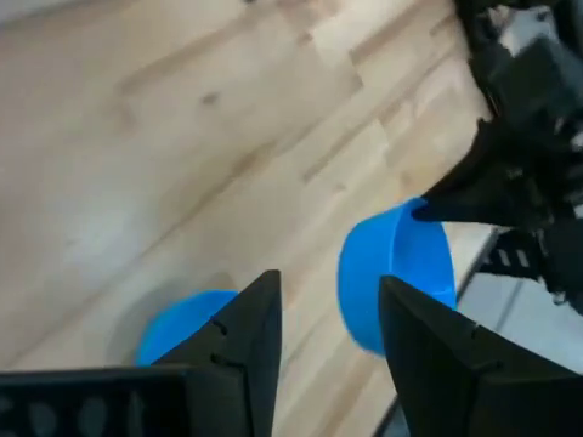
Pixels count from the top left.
Q: I need to center on the blue bowl near (x=184, y=317). Shift left or right?
A: left
Q: Give the up/down error between the gripper's forward axis and the blue bowl near (x=184, y=317), measured in the wrist camera view. Measure in centimetres.
A: down 13.9 cm
Q: How far in front of the end effector tip, along its axis, is the blue bowl near (x=184, y=317)? Measure in centimetres.
A: 19.4 cm
